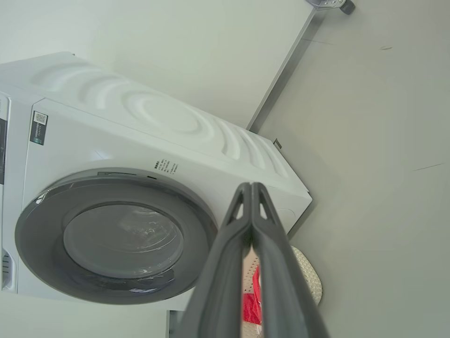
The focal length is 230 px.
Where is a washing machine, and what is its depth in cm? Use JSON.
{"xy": [104, 169], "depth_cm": 49.2}
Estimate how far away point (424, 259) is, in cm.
37.5
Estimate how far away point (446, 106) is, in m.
0.414
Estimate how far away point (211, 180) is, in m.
0.543
